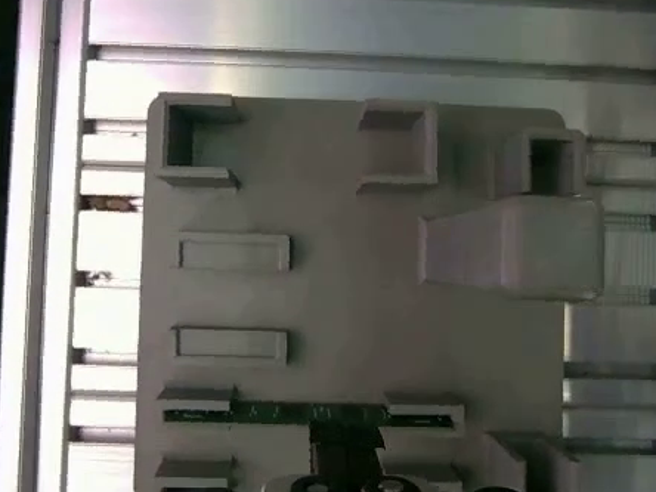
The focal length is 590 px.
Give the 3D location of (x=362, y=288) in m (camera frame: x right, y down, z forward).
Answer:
(0.017, 0.022, 0.299)

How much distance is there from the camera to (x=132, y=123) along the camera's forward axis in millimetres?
302

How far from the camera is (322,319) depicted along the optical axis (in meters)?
0.30

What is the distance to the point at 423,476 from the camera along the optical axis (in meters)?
0.29

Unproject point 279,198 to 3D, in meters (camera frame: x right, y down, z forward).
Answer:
(-0.024, -0.024, 0.297)

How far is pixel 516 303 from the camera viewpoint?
30.7 cm

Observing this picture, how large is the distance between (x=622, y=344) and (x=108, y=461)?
10.84 inches

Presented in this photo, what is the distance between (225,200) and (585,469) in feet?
0.77

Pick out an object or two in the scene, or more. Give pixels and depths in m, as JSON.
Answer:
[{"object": "grey moulded tray", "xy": [353, 305], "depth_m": 0.299}, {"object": "tall tray post", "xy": [508, 247], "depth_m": 0.166}]

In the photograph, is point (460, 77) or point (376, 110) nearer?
point (376, 110)

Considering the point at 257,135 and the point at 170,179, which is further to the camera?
the point at 257,135

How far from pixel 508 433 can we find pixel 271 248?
6.06 inches

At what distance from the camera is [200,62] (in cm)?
30.4

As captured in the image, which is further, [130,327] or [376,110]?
[130,327]

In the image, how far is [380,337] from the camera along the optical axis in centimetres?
30.0

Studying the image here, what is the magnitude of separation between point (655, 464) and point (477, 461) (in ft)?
0.32

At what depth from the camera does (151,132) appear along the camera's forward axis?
0.29m

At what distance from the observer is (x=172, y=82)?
0.990 feet
